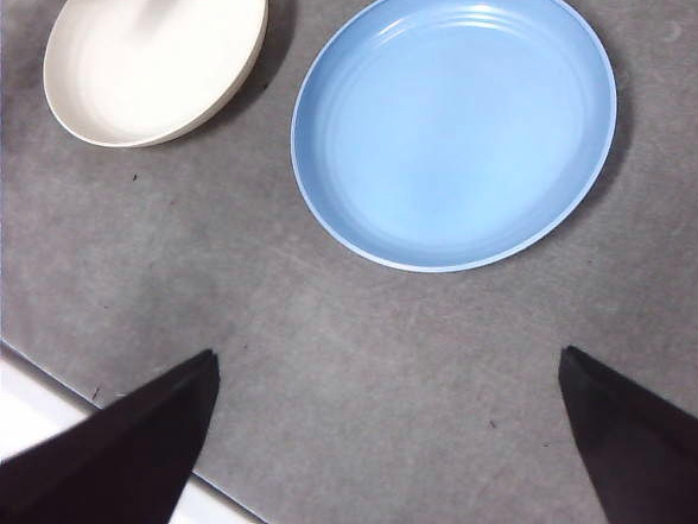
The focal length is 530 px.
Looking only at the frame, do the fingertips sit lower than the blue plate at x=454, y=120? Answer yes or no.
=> yes
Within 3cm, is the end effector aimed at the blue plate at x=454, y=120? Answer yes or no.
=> no
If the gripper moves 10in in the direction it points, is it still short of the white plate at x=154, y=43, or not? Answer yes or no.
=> yes
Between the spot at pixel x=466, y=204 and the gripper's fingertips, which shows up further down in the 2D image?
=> the gripper's fingertips
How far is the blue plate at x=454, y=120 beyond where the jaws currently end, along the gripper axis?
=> 0.250m
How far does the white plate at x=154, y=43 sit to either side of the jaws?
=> left 0.190m
